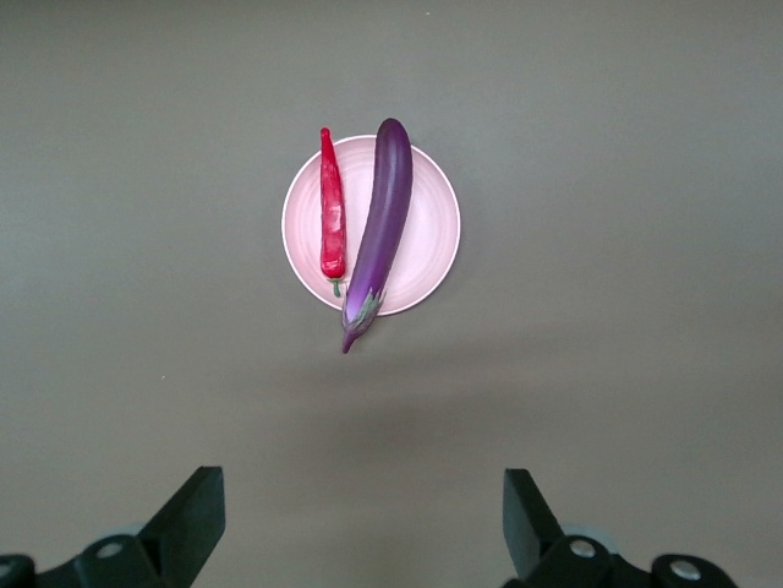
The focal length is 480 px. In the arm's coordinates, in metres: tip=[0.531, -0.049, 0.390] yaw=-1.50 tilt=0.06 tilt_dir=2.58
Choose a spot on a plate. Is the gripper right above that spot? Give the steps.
Plate: at (431, 235)
Going straight down, the gripper lands at: (398, 307)
Error right in the picture ≈ 0.039 m
Error up in the picture ≈ 0.079 m
Picture right, in the arm's axes = (cos(yaw), sin(yaw)) = (cos(-1.50), sin(-1.50)) = (0.071, -0.997)
Picture up, in the arm's axes = (-sin(yaw), cos(yaw)) = (0.997, 0.071)
Move = error right × picture right + error up × picture up = 0.039 × (0.071, -0.997) + 0.079 × (0.997, 0.071) = (0.082, -0.033) m
Target = tip + move = (0.531, -0.049) + (0.082, -0.033) = (0.613, -0.082) m
Length of the move = √(0.082² + (-0.033)²) = 0.088 m
Lined up (within 0.02 m)? 0.088 ≥ 0.02, so no
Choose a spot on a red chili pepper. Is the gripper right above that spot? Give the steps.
Red chili pepper: at (333, 205)
Going straight down, the gripper lands at: (398, 307)
Error right in the picture ≈ -0.068 m
Error up in the picture ≈ 0.115 m
Picture right, in the arm's axes = (cos(yaw), sin(yaw)) = (cos(-1.50), sin(-1.50)) = (0.071, -0.997)
Picture up, in the arm's axes = (-sin(yaw), cos(yaw)) = (0.997, 0.071)
Move = error right × picture right + error up × picture up = -0.068 × (0.071, -0.997) + 0.115 × (0.997, 0.071) = (0.110, 0.076) m
Target = tip + move = (0.531, -0.049) + (0.110, 0.076) = (0.641, 0.027) m
Length of the move = √(0.110² + 0.076²) = 0.134 m
Lined up (within 0.02 m)? 0.134 ≥ 0.02, so no
